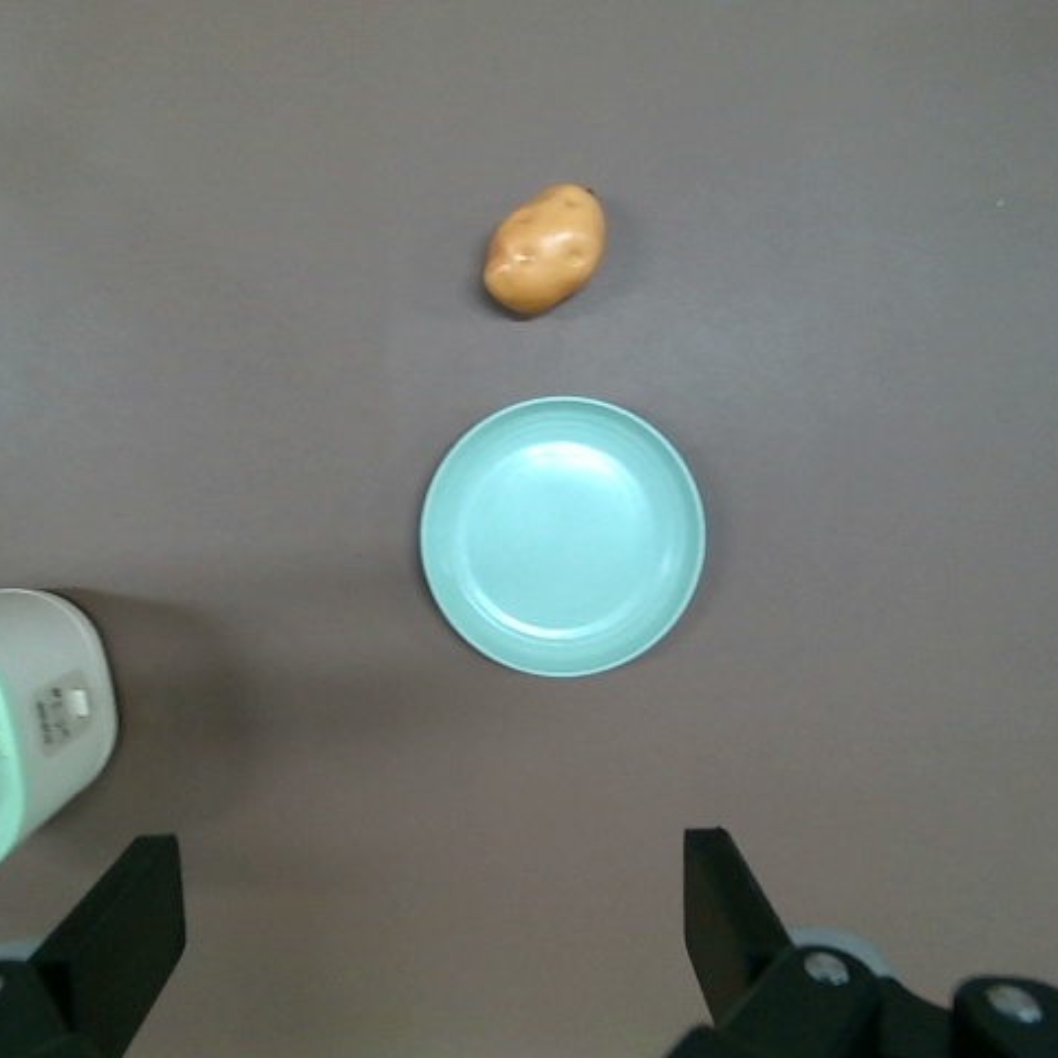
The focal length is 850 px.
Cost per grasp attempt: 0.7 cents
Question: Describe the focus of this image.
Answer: Slightly soft

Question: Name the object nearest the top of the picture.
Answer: A potato

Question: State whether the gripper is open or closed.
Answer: Open

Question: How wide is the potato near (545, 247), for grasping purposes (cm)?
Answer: 6.4 centimetres

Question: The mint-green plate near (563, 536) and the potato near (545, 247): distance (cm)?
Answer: 19.8 centimetres

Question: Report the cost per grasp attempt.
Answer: The cost per grasp attempt is 0.7 cents.

